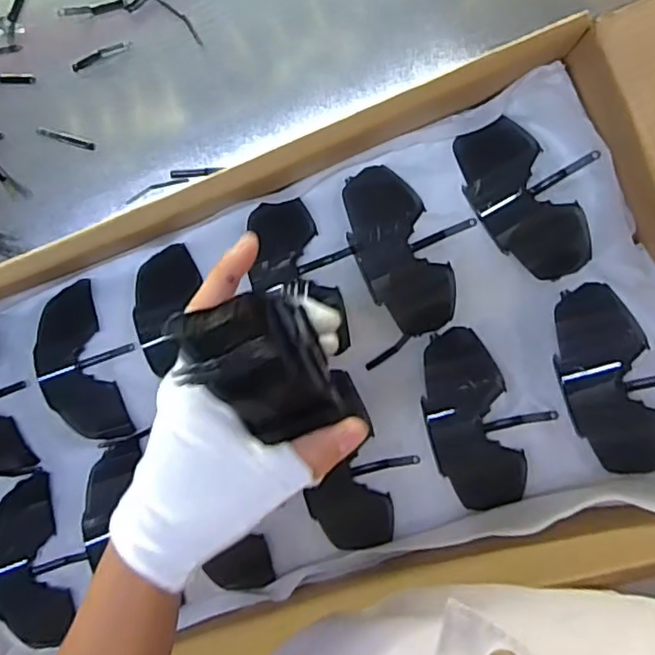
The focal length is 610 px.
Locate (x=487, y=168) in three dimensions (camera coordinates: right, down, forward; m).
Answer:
(0.121, -0.123, 0.445)

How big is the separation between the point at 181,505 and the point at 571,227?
0.33 m

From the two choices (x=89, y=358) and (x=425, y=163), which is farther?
(x=89, y=358)

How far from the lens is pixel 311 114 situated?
1.396ft

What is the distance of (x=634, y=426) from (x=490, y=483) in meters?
0.11

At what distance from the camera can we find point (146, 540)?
0.979ft

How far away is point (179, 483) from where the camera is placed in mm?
296

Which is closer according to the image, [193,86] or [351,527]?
[193,86]

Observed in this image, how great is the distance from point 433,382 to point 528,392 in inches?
2.65

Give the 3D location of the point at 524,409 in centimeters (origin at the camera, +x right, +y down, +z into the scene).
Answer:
(14.1, 5.3, 45.6)

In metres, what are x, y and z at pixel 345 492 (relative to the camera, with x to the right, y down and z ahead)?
(0.014, 0.114, 0.478)

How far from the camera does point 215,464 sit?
0.29 metres

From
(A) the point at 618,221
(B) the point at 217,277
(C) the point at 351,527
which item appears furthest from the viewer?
(C) the point at 351,527

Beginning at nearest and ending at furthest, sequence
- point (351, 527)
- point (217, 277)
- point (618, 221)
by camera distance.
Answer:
point (217, 277)
point (618, 221)
point (351, 527)

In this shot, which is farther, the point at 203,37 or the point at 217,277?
the point at 203,37

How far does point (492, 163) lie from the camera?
443mm

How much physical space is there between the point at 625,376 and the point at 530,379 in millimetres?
62

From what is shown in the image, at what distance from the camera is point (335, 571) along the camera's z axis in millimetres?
507

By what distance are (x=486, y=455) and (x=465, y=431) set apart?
0.073ft

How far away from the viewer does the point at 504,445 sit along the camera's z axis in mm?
458

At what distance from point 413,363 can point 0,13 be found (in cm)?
42.6

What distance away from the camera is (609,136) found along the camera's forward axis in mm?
381

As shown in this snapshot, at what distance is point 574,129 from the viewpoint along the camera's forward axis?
0.40 m
